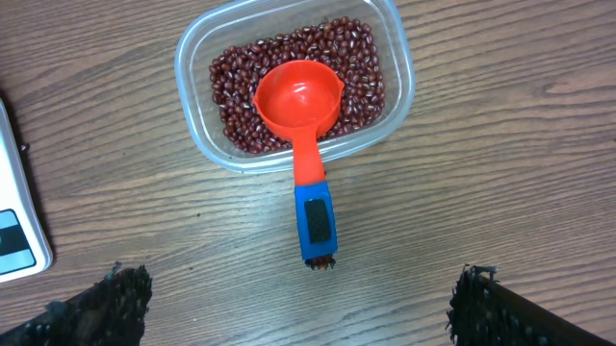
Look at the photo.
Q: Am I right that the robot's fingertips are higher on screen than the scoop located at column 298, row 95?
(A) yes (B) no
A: B
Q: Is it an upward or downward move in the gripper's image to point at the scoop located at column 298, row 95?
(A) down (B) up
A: B
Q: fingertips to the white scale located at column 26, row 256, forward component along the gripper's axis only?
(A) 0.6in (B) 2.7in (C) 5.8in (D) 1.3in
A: C
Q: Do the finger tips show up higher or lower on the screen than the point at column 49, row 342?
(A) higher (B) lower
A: A
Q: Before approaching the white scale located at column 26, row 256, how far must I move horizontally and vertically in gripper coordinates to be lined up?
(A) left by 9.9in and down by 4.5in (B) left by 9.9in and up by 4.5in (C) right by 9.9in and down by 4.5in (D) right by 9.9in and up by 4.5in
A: A
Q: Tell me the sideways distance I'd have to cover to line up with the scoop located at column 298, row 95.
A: Left by 0.3in.
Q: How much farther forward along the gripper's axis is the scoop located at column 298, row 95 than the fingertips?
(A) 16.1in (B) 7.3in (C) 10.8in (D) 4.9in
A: B
